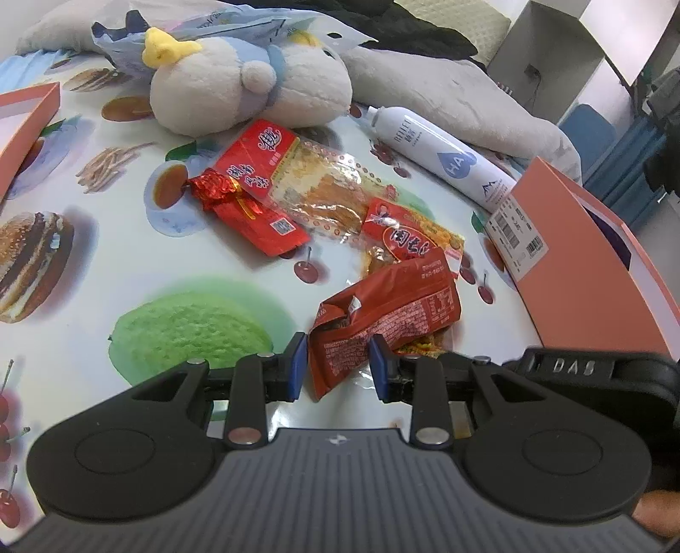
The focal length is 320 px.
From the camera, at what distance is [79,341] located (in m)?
0.123

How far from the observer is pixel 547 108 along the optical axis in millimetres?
1587

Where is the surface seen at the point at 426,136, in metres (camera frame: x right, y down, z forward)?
(0.110, -0.163, 0.365)

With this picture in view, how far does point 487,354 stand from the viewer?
0.770 ft

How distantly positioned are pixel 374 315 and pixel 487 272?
193mm

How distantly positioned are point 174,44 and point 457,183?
35.7cm

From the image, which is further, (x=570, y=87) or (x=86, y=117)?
(x=570, y=87)

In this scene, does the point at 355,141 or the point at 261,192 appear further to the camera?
the point at 355,141

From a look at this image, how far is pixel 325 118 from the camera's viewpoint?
310 mm

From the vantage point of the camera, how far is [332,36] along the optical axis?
301mm

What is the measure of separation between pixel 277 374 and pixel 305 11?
0.334 meters

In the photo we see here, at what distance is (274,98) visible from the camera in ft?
0.886

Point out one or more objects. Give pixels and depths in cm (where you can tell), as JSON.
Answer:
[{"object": "crumpled dark red snack packet", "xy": [391, 306], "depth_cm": 18.0}, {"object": "red foil packet", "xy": [251, 209], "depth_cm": 22.9}, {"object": "cracker packet", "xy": [407, 246], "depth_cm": 25.1}, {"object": "orange tray", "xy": [30, 111]}, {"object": "orange box", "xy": [595, 272], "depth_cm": 21.9}, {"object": "plush toy", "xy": [238, 89], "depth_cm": 22.6}]

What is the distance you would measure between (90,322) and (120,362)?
0.031 meters

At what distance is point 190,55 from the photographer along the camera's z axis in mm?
198

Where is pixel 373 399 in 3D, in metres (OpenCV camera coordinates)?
(0.020, 0.077, 0.172)

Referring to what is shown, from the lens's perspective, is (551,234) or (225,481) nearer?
(225,481)

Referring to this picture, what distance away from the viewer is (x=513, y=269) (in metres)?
0.321
